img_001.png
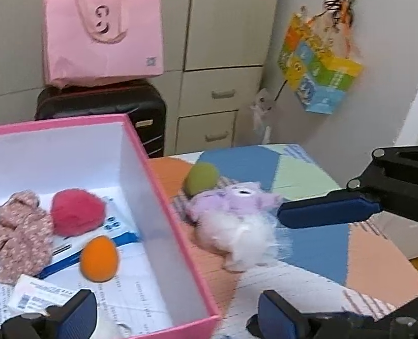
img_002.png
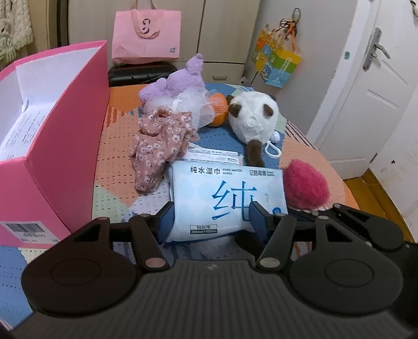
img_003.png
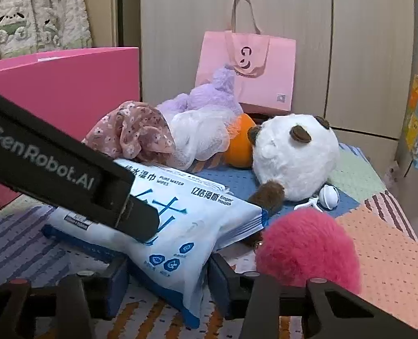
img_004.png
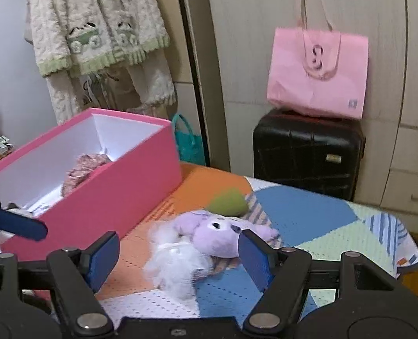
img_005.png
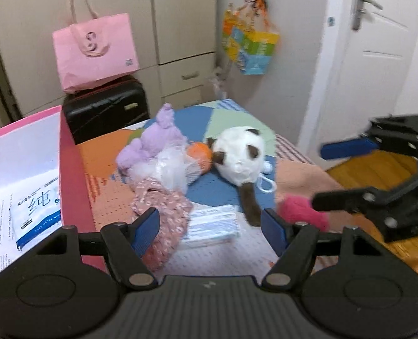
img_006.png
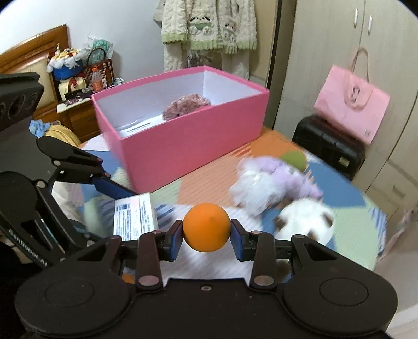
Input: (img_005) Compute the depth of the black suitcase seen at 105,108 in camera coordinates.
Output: 78.1 centimetres.
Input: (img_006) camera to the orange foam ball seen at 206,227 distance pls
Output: 12.1 centimetres.
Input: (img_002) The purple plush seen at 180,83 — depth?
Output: 24.8 centimetres.
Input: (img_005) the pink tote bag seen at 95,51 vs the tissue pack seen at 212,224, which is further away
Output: The pink tote bag.
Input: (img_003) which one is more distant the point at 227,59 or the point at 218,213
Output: The point at 227,59.
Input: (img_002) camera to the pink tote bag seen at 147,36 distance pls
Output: 69.9 centimetres.
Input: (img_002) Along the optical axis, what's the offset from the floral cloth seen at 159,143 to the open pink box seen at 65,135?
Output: -5.7 centimetres.
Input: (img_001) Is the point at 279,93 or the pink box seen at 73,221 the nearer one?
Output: The pink box seen at 73,221.
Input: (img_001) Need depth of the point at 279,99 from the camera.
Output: 138.3 centimetres.
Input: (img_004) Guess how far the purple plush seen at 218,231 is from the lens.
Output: 30.4 centimetres.
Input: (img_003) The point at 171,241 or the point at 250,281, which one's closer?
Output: The point at 250,281.
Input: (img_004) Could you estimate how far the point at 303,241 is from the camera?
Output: 33.5 centimetres.
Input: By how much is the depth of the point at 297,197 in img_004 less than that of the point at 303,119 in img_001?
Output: 86.0 centimetres.
